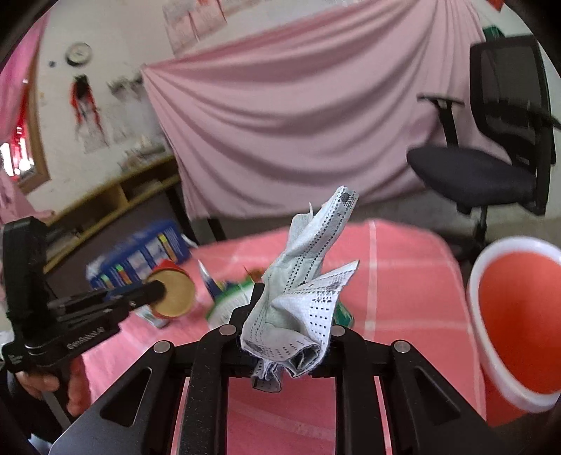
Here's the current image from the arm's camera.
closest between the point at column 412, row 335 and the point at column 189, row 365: the point at column 189, row 365
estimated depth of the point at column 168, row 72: 86.0 cm
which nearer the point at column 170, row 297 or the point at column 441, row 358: the point at column 441, row 358
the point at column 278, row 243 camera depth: 34.4 cm
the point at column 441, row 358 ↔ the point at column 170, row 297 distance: 23.7 cm
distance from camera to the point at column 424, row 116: 66.7 cm
